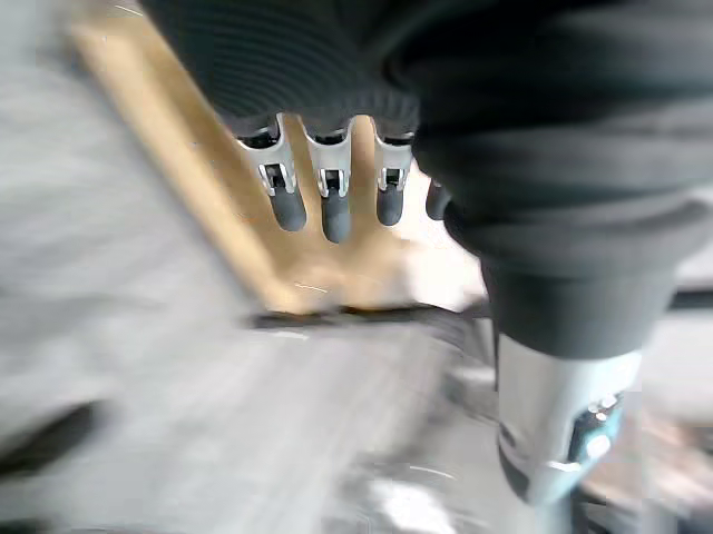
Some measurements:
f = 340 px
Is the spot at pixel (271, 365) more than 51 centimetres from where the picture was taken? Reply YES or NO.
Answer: YES
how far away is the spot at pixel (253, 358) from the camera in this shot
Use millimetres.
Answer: 698
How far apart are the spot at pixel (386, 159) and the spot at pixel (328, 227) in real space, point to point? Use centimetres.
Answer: 4.3
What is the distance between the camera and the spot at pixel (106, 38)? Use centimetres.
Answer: 45.9
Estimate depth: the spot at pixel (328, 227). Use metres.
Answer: 0.167
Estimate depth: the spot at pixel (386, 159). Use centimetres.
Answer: 15.7
